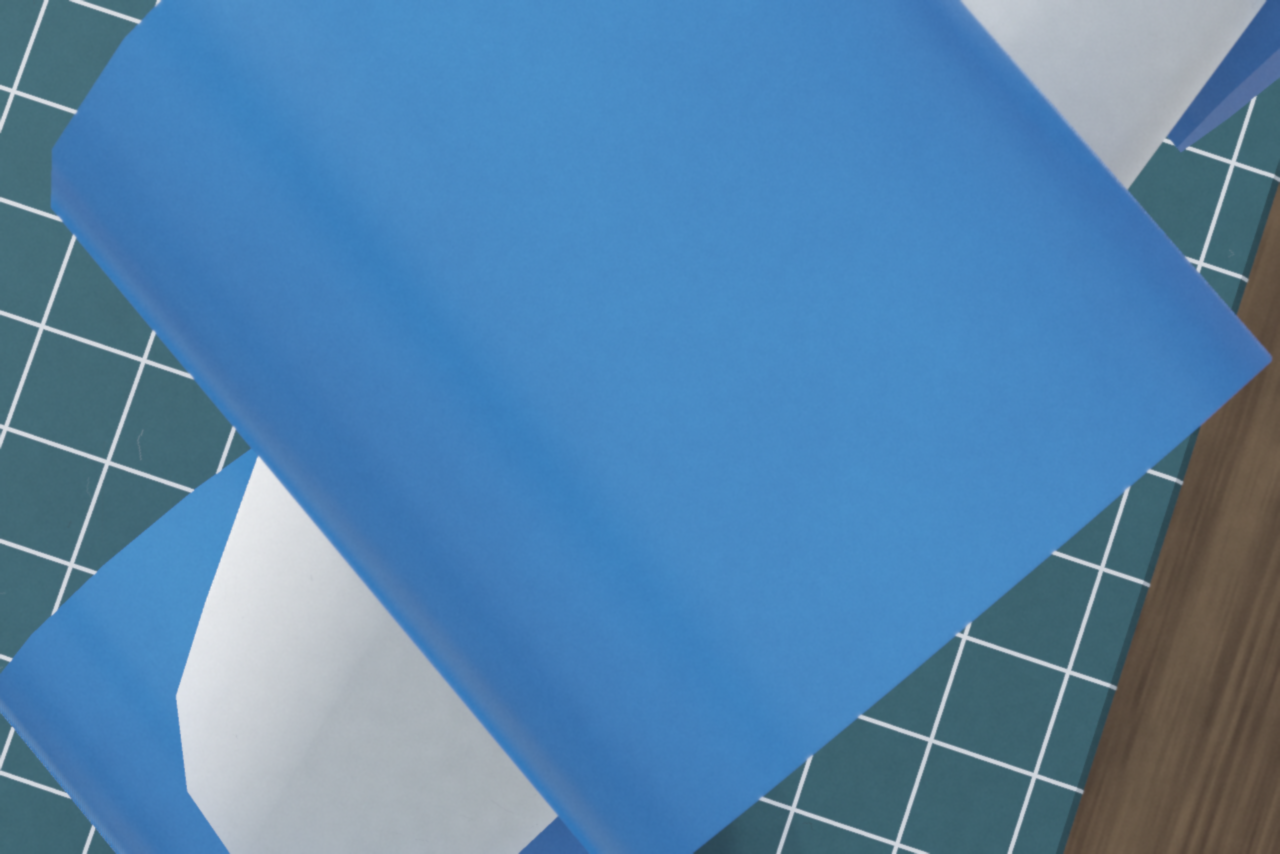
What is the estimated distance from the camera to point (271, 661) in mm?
516

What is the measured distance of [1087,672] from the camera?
0.863 metres

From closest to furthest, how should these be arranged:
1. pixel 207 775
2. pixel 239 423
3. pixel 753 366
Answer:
pixel 753 366
pixel 239 423
pixel 207 775

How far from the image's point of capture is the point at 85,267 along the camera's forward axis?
873mm

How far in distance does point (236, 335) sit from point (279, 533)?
0.100 meters

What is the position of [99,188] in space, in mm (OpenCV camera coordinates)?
(-58, -26, 383)

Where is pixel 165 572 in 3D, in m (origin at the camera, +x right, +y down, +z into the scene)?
(-0.085, 0.026, 0.638)

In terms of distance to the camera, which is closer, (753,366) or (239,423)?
(753,366)

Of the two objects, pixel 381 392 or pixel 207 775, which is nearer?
pixel 381 392

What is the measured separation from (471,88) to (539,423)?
0.114 ft

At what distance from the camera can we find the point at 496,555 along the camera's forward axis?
14.53 inches

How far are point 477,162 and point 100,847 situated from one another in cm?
52.9

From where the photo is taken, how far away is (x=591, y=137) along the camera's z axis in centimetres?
35.8

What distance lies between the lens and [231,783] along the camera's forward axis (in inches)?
23.61

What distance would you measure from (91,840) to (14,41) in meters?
0.198

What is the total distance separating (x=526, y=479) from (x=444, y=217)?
0.092ft

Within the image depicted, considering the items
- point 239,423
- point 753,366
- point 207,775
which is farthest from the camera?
point 207,775

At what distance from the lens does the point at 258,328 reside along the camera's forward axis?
37.7cm

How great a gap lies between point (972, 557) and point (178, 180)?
0.093 meters

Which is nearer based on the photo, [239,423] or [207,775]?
[239,423]

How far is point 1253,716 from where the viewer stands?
5.306 feet

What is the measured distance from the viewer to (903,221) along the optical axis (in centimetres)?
36.1

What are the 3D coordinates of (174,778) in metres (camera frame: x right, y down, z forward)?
(-0.084, 0.064, 0.642)
